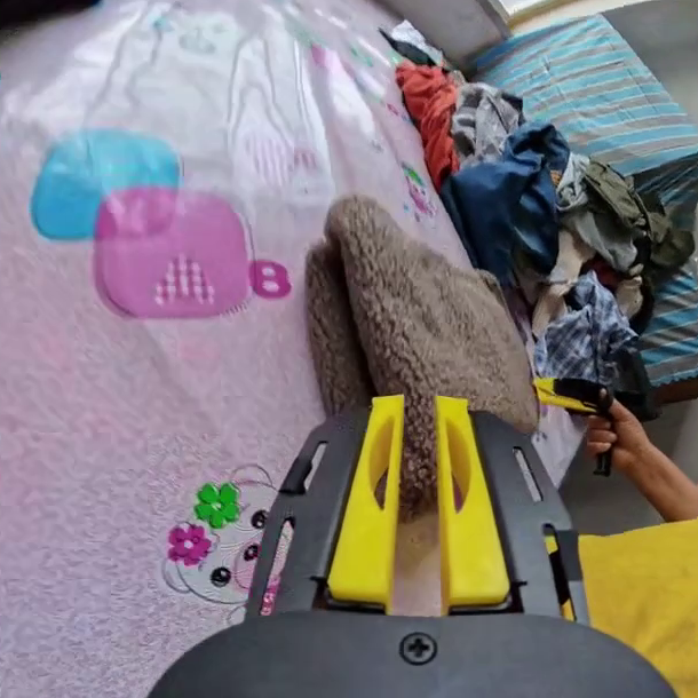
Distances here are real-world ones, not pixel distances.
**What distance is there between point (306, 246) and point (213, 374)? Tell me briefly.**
Straight-line distance, point (306, 246) to point (213, 374): 17.6 cm.

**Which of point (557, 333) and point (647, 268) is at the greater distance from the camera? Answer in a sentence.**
From the camera's viewpoint, the farther of point (557, 333) and point (647, 268) is point (647, 268).

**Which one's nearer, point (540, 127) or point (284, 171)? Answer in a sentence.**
Between point (540, 127) and point (284, 171), the one that comes first in depth is point (284, 171).

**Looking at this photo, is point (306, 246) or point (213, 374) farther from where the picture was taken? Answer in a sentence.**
Of point (306, 246) and point (213, 374), the more remote from the camera is point (306, 246).

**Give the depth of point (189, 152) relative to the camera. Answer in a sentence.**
Point (189, 152) appears at a camera distance of 28.9 cm.

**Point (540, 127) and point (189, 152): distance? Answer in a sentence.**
A straight line from point (540, 127) to point (189, 152) would be 87.7 cm long.

